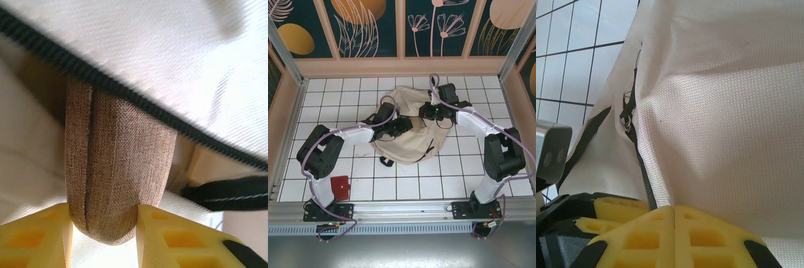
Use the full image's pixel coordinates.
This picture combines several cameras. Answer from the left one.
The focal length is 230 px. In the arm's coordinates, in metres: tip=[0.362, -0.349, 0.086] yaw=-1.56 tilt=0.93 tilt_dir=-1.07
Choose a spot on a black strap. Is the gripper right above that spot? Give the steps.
Black strap: at (233, 195)
Going straight down, the gripper lands at: (104, 214)
Offset right in the picture ≈ 0.058 m
Offset up in the picture ≈ 0.001 m
Picture right, in the arm's axes = (cos(yaw), sin(yaw)) = (cos(-1.56), sin(-1.56)) = (0.011, -1.000)
Picture up, in the arm's axes = (-sin(yaw), cos(yaw)) = (1.000, 0.011)
Move = offset right · picture right + offset up · picture up = 0.058 · (0.011, -1.000) + 0.001 · (1.000, 0.011) = (0.002, -0.058) m
New position = tip + move = (0.362, -0.349) + (0.002, -0.058) = (0.364, -0.407) m
Length of the move = √(0.002² + (-0.058)²) = 0.058 m
Lined up (within 0.02 m)? 0.058 ≥ 0.02, so no
